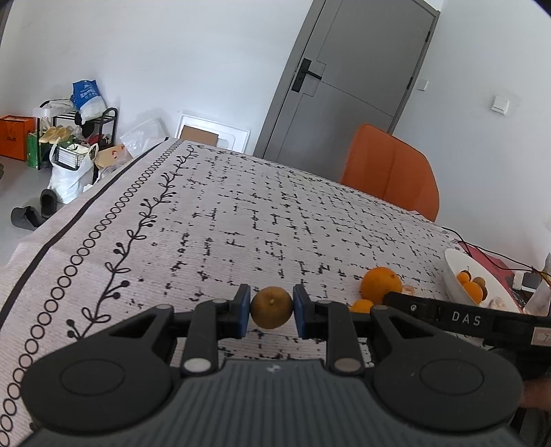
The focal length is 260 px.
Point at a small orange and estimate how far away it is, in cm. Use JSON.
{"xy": [362, 305], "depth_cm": 19.7}
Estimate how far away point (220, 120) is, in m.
1.52
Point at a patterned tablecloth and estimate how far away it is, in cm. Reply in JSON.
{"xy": [240, 224], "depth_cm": 26.3}
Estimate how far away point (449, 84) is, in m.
1.08
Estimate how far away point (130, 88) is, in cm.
131.0
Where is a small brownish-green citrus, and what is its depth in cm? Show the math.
Pixel: (271, 306)
Endpoints: (271, 286), (271, 329)
Apparent size = 329 − 286 = 43 px
Real size ≈ 2.2 cm
Distance from the camera = focal length × real size / apparent size = 260 × 2.2 / 43 = 13.3 cm
